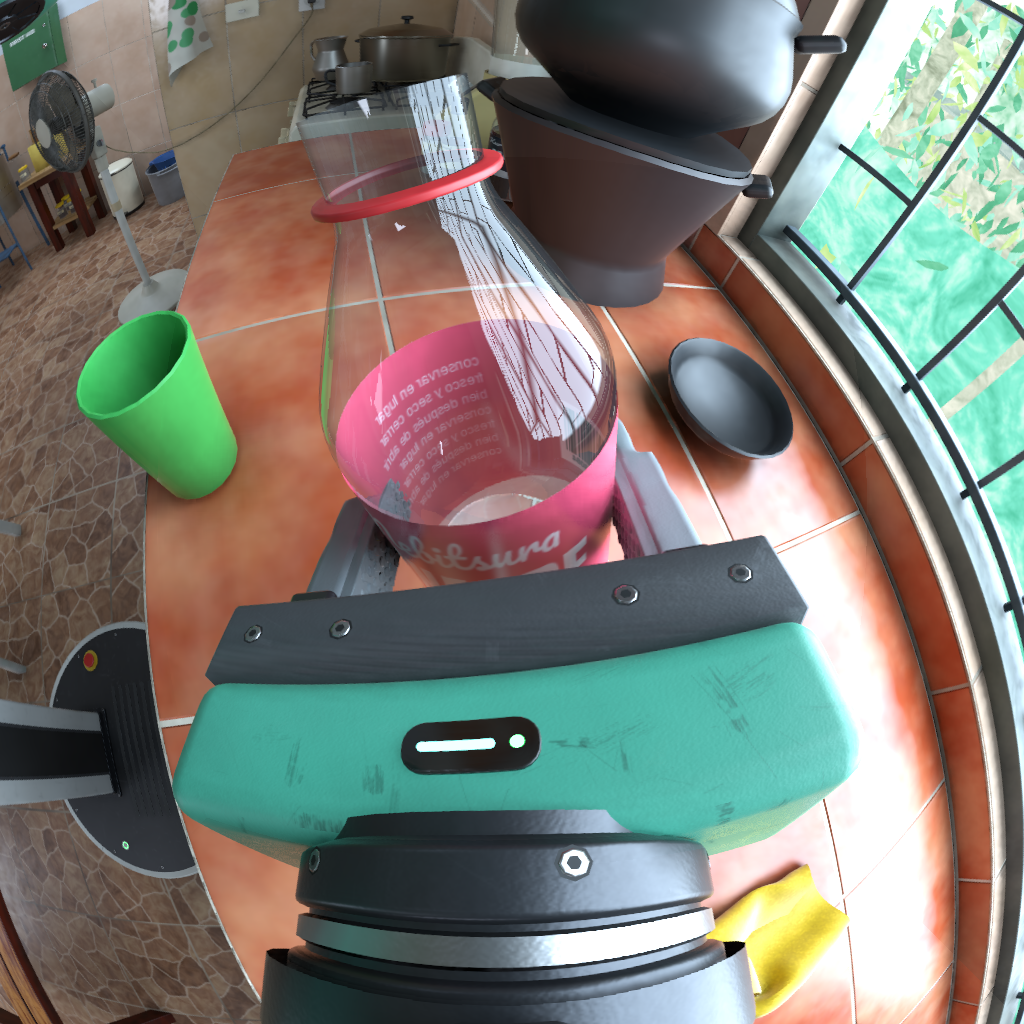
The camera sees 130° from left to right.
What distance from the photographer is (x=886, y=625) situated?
0.981ft

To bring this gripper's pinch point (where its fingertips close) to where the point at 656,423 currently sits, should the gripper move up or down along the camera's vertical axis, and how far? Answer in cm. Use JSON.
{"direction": "up", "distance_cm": 4.9}

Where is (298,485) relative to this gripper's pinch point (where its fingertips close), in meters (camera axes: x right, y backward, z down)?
(-0.131, -0.103, 0.004)

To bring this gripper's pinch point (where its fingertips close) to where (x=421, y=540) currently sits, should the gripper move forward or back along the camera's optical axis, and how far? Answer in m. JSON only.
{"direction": "back", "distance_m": 0.067}

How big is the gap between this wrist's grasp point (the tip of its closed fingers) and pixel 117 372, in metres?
0.237

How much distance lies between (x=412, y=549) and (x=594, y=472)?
0.149ft

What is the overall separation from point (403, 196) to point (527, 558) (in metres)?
0.078

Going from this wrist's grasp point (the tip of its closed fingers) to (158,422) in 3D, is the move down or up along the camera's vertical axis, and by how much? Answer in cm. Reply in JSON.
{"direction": "up", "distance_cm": 2.4}

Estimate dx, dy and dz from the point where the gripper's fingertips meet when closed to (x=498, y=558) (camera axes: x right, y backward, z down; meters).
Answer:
(0.002, 0.063, 0.031)

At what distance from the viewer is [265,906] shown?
0.511 feet

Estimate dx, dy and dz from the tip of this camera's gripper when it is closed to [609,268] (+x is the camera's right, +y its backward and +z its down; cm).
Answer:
(9.3, -19.7, -19.9)

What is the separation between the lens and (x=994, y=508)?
0.778 m

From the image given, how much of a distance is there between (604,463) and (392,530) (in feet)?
0.164

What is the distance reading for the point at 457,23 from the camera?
85.3 cm

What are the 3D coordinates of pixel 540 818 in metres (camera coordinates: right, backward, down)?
(0.003, -0.042, 0.034)

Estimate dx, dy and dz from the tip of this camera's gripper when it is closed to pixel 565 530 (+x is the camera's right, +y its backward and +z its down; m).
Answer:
(0.017, 0.061, 0.025)

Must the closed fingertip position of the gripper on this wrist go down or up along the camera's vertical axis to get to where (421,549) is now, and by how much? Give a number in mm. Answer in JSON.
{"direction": "down", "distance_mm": 29}

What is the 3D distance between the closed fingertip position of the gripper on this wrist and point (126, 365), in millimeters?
236

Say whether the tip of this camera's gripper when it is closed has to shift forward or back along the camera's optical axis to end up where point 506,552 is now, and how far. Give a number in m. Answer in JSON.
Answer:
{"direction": "back", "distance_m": 0.064}

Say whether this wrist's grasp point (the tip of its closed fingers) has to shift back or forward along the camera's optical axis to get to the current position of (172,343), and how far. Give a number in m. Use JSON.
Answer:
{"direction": "forward", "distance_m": 0.037}
